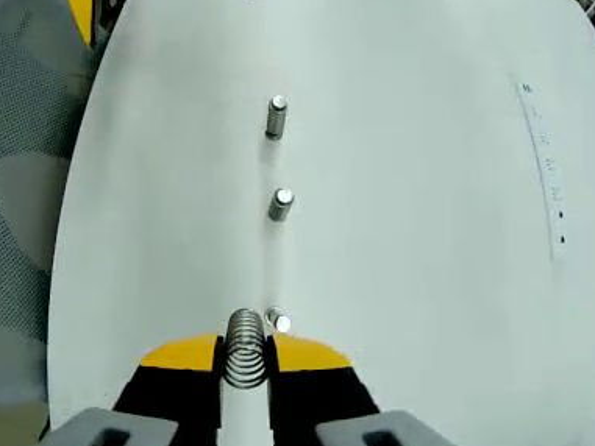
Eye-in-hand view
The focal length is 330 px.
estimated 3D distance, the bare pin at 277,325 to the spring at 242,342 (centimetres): 15.9
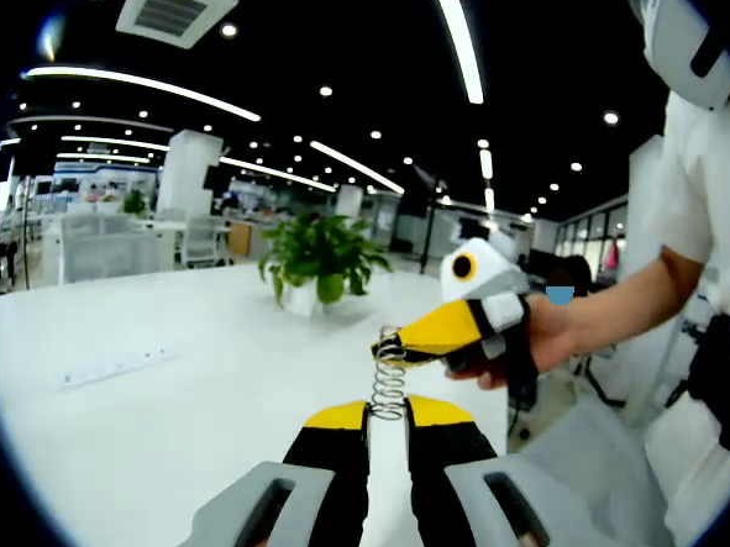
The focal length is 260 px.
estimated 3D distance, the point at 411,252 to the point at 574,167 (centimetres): 368.2
